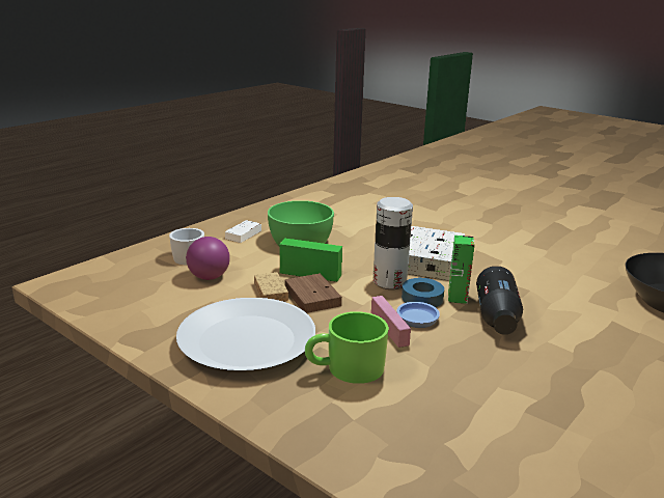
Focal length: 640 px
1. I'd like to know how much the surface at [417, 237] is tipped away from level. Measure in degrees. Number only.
0
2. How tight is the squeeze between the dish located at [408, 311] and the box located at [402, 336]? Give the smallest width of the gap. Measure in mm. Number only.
11
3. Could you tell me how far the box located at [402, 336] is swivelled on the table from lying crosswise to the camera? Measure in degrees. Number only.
71
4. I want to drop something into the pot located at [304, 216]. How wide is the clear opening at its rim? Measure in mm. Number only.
109
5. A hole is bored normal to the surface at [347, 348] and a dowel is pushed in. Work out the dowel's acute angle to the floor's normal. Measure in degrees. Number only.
89
